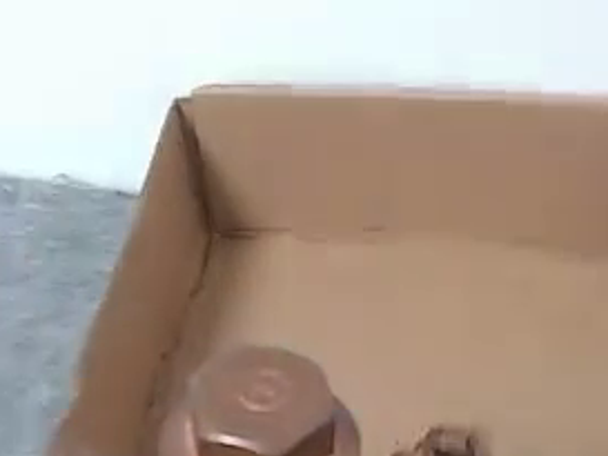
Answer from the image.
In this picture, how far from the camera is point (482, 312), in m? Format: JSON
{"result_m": 0.363}
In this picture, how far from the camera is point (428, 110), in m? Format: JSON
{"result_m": 0.343}
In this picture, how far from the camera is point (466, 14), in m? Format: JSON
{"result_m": 0.335}
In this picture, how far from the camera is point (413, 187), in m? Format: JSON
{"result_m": 0.361}
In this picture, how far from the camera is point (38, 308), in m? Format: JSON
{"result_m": 0.376}
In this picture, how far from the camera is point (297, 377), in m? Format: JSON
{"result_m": 0.119}
